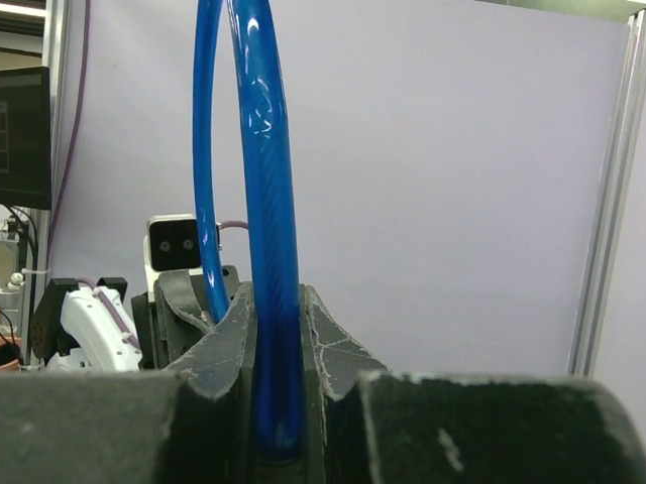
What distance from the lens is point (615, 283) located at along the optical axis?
82.6 cm

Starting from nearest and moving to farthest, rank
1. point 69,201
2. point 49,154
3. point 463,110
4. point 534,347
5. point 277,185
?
point 277,185, point 49,154, point 69,201, point 463,110, point 534,347

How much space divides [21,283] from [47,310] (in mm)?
279

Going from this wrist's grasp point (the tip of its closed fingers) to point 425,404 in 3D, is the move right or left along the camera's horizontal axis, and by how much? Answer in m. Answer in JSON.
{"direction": "right", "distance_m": 0.022}

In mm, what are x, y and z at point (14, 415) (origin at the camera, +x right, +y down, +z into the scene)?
(-23, 13, 31)

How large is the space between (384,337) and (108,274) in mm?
521

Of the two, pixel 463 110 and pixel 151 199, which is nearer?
pixel 151 199

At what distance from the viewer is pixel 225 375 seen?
73 mm

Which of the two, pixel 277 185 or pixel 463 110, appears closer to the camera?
pixel 277 185

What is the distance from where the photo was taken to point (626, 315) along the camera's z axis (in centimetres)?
79.8

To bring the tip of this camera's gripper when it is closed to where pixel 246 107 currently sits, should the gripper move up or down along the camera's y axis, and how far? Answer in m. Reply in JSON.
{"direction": "up", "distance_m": 0.052}

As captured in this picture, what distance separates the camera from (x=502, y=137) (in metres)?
0.819

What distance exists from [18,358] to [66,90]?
1.624 feet

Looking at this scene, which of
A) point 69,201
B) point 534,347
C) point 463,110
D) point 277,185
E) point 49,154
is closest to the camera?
point 277,185

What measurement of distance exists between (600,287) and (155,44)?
91.1 cm

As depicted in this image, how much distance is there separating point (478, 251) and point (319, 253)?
0.297 m

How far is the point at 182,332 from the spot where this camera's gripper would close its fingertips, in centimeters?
16.3

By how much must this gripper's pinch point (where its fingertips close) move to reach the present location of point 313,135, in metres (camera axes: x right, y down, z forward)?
(-0.005, -0.208, 0.635)

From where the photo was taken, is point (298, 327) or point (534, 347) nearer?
point (298, 327)

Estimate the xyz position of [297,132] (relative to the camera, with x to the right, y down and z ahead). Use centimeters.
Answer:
(-4.8, -19.6, 78.0)

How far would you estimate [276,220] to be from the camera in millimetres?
111

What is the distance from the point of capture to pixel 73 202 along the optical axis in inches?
29.14

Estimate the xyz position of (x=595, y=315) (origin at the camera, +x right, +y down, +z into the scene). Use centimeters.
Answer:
(50.1, 13.5, 84.6)

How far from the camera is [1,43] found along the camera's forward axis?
365.0 centimetres

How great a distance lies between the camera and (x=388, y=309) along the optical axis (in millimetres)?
830

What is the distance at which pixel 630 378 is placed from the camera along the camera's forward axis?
0.776 meters

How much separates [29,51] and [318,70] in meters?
4.154
